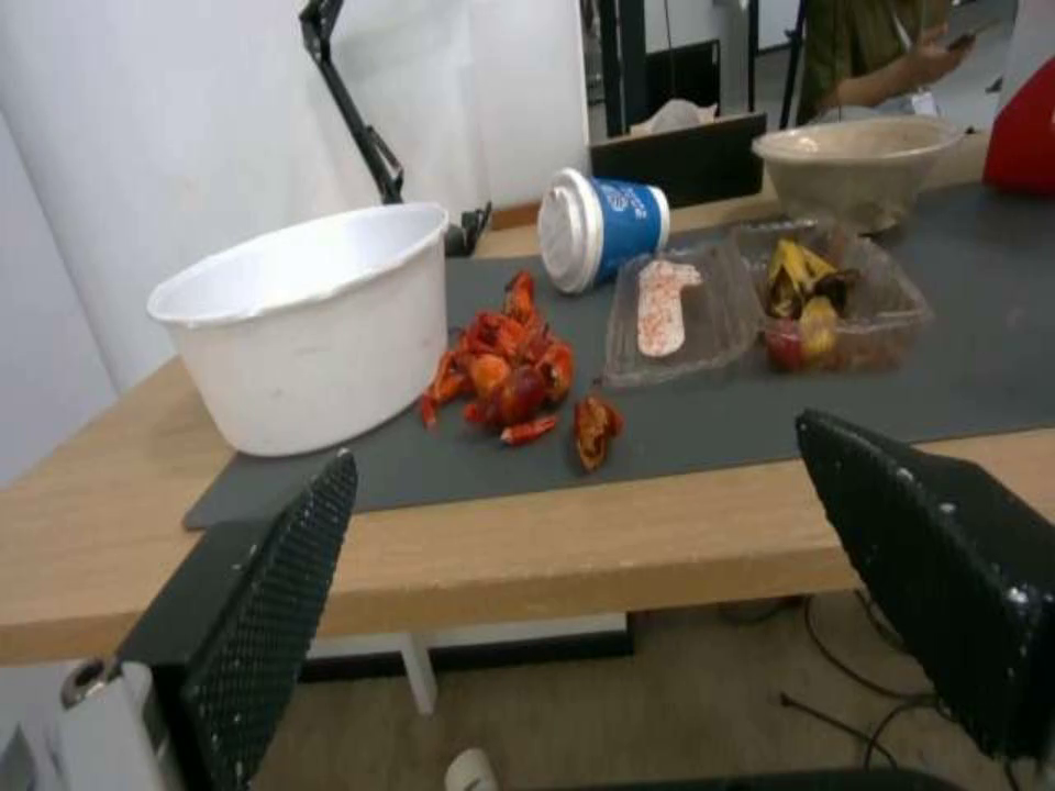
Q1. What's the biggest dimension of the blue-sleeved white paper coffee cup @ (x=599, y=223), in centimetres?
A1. 11.9

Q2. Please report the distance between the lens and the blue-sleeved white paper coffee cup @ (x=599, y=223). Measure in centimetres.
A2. 48.4

